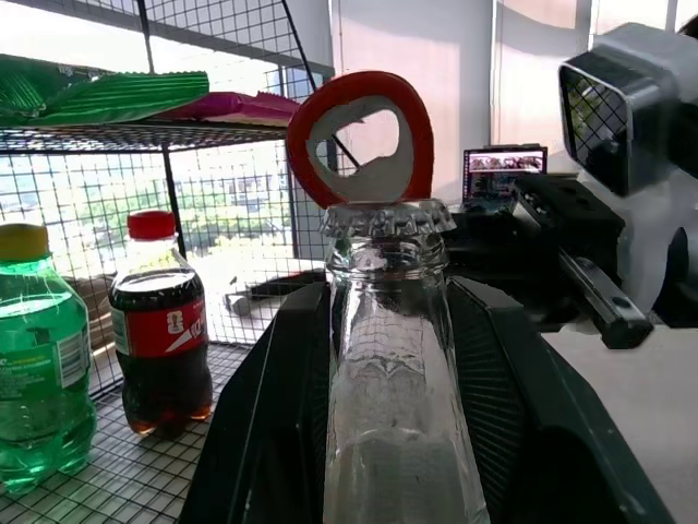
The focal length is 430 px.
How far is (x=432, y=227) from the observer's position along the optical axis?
96 mm

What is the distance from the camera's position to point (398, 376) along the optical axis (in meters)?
0.09

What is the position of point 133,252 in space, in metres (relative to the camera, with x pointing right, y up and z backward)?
(-0.144, 0.007, -0.285)

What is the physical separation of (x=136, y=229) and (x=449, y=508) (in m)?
0.26

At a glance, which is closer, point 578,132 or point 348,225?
point 348,225

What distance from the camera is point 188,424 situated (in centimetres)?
31.1

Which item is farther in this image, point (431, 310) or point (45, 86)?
point (45, 86)

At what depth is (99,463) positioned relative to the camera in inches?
11.00

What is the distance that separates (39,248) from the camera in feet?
0.78

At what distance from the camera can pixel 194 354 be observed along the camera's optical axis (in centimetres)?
30.1

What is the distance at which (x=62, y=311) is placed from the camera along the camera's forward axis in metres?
0.24

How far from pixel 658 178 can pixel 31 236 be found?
0.955ft

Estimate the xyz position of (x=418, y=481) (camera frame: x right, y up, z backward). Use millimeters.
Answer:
(14, -44, -86)

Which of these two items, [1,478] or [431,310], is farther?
[1,478]

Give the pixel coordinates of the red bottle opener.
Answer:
[360, 135]

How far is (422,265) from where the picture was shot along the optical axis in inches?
3.75

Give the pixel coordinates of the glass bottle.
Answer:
(387, 360)

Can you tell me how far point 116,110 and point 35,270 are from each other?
13.7 cm

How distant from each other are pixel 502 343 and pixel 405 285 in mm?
28
